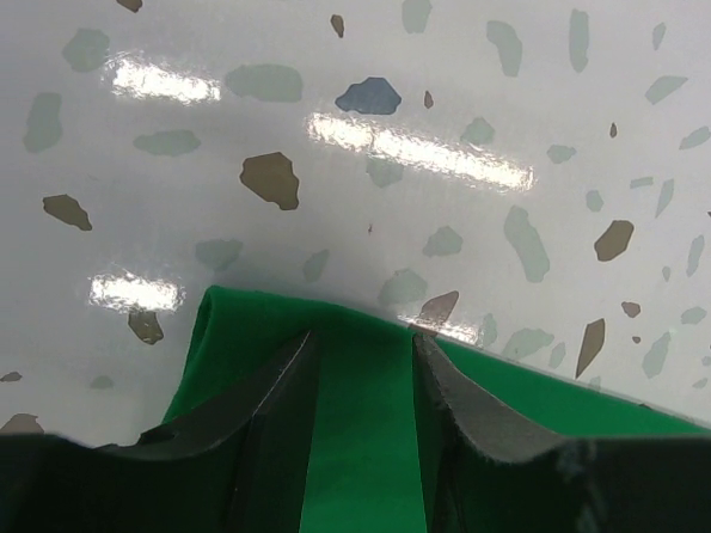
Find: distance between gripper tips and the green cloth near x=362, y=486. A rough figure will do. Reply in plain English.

The green cloth near x=362, y=486 lies roughly 7 centimetres from the fingertips.

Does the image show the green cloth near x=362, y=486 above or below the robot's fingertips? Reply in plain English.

In the image, the green cloth near x=362, y=486 is below the robot's fingertips.

